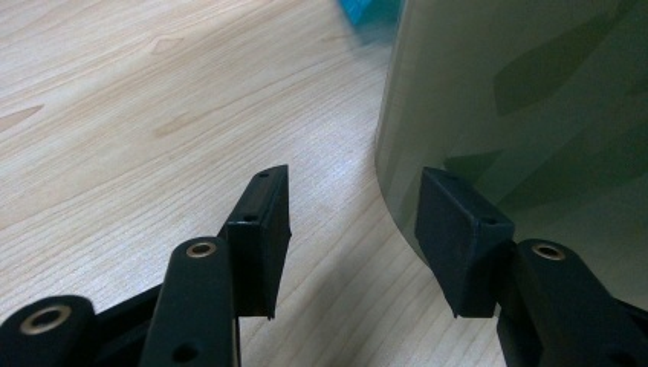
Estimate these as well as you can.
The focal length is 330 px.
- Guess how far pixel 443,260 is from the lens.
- 86 mm
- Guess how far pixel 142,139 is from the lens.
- 166 mm
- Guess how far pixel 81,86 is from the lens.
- 180 mm
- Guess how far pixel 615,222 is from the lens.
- 74 mm
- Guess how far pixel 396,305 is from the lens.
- 136 mm
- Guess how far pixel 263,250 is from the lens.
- 76 mm
